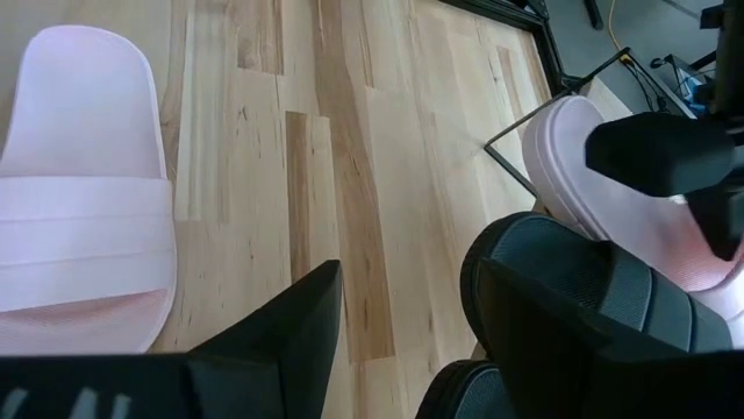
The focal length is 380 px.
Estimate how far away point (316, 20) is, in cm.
41.4
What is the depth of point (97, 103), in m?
0.259
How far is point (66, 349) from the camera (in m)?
0.231
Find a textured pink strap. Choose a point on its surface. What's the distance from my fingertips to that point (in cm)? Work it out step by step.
Where the fingertips would meet: at (416, 274), depth ≈ 10.9 cm
Textured pink strap: at (86, 226), depth ≈ 21.1 cm
Ahead = object depth - fingertip depth = 21.1 - 10.9 = 10.2 cm
Right of the fingertips ≈ -17.6 cm
Down from the fingertips ≈ -0.9 cm
Straight-line distance = √(ahead² + right² + down²) = √(10.2² + (-17.6)² + (-0.9)²) = 20.4 cm
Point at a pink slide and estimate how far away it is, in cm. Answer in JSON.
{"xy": [608, 211], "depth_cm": 22.8}
